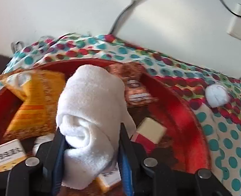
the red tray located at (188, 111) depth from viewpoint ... 28.9 cm.
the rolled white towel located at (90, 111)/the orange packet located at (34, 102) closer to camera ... The rolled white towel.
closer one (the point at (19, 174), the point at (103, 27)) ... The point at (19, 174).
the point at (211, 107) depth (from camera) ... 35.8 cm.
